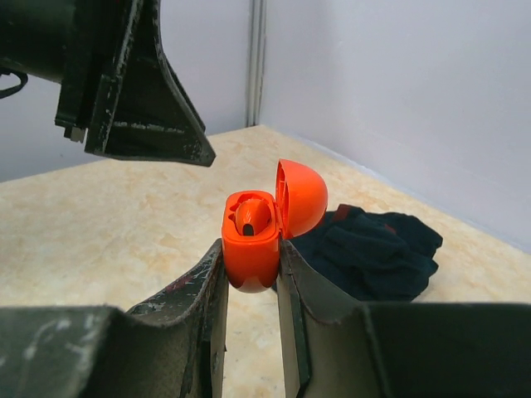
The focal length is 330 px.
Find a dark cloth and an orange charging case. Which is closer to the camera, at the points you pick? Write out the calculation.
Dark cloth: pixel (375, 256), depth: about 39.7 cm
Orange charging case: pixel (259, 219), depth: about 11.3 cm
Compare the depths: 11.3 < 39.7
Answer: orange charging case
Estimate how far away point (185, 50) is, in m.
0.776
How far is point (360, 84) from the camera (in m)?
0.705
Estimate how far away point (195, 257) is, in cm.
46.8
